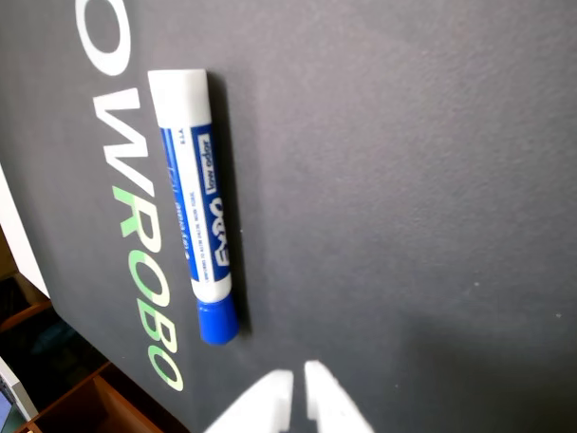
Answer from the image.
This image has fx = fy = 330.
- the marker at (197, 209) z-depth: 14cm
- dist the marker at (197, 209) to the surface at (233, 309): 7cm
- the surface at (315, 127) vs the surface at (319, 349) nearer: the surface at (315, 127)
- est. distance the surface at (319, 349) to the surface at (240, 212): 8cm
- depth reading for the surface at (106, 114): 20cm
